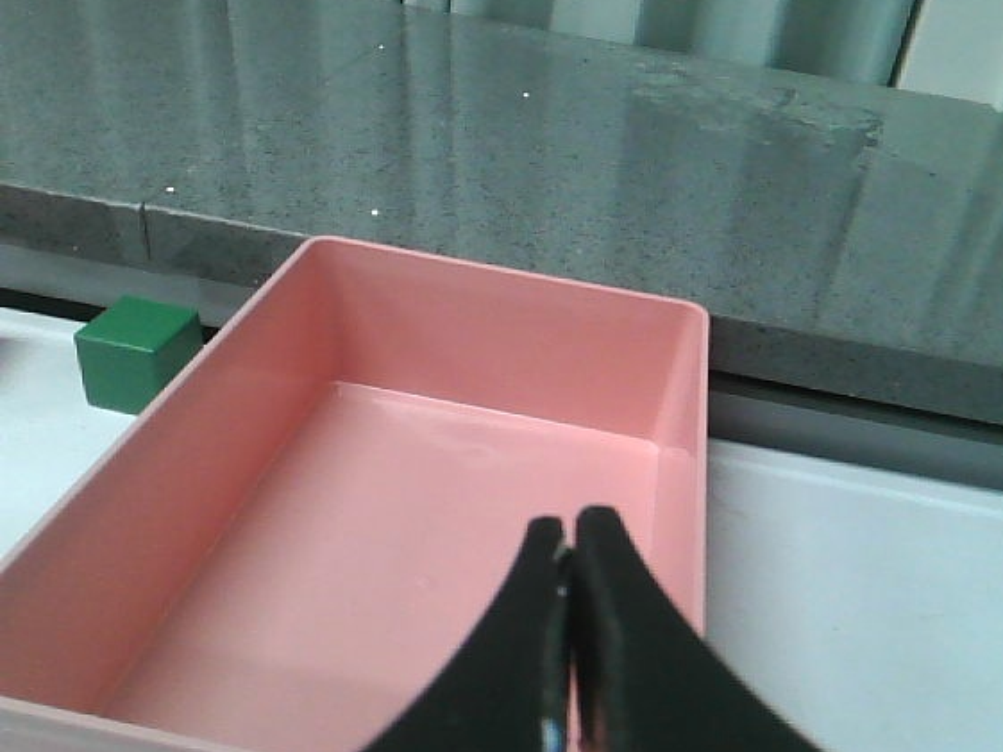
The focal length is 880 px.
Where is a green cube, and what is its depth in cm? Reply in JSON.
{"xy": [140, 342], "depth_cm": 50.1}
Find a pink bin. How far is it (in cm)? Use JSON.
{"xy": [299, 529], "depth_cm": 45.4}
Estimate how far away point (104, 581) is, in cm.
35.1
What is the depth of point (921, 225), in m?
0.690
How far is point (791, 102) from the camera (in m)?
0.945
